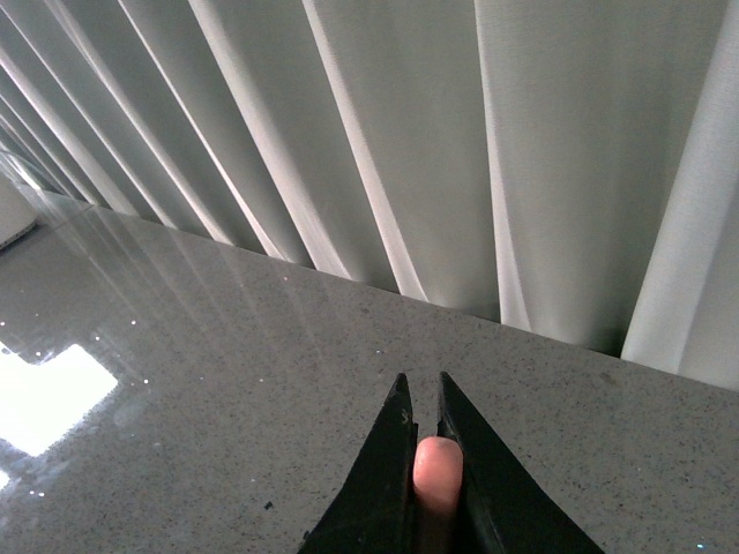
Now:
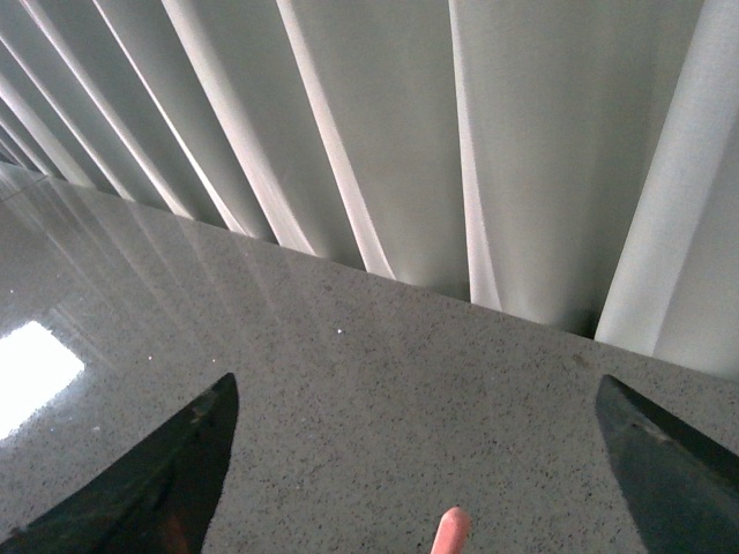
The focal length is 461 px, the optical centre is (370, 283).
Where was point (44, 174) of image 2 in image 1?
[90, 204]
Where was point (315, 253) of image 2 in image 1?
[351, 277]
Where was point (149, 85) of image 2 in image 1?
[198, 129]
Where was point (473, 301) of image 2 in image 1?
[504, 322]
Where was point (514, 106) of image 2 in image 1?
[540, 152]
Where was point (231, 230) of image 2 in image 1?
[270, 255]
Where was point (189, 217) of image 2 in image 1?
[230, 243]
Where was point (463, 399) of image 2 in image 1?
[498, 416]
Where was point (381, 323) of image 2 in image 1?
[417, 344]
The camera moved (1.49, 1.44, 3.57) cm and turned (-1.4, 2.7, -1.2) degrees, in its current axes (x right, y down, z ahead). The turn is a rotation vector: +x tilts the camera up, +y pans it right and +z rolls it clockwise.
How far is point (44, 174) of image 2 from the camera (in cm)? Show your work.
In image 1: (90, 204)
Lens distortion: small
Corrected for the turn = (90, 204) rotated by (1.4, -2.7, 1.2) degrees = (60, 183)
Parallax in x = 60 - 44 = 16 px
Pixels from centre = 60 - 370 = -310 px
Depth = (focal length * move right - pixels from centre * move ahead) / parallax = (461 * 1.49 - (-310) * 3.57) / 16 = (686.89 - (-1106.7)) / 16 = 1793.59 / 16 = 112.1 cm
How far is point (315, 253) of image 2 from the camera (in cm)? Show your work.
In image 1: (351, 277)
Lens distortion: small
Corrected for the turn = (351, 277) rotated by (1.4, -2.7, 1.2) degrees = (329, 265)
Parallax in x = 329 - 315 = 14 px
Pixels from centre = 329 - 370 = -41 px
Depth = (focal length * move right - pixels from centre * move ahead) / parallax = (461 * 1.49 - (-41) * 3.57) / 14 = (686.89 - (-146.37)) / 14 = 833.26 / 14 = 59.5 cm
